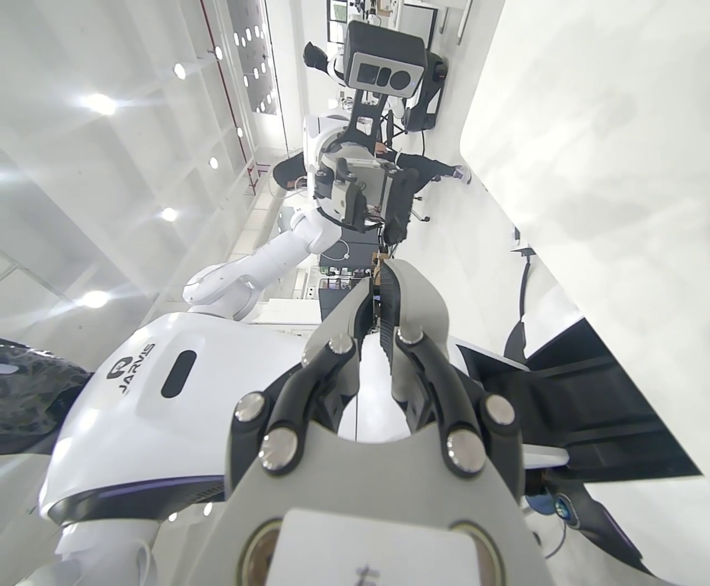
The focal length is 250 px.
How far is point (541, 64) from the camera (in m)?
0.374
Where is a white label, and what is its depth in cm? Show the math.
Pixel: (319, 548)
Endpoints: (276, 547), (475, 547)
Apparent size = 475 - 276 = 199 px
True size ≈ 3.6 cm
Distance = focal length × true size / apparent size = 250 × 3.6 / 199 = 4.5 cm
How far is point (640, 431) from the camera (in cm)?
50.6
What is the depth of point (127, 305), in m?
4.287
